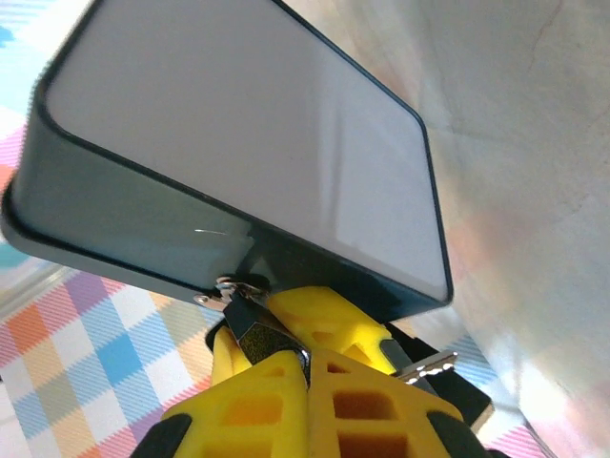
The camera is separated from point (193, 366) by 77.1 cm.
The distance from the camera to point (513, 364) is 41.8 cm.
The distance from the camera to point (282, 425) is 6.0 cm.
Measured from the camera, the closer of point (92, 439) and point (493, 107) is point (493, 107).
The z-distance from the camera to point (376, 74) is 26.6 cm.
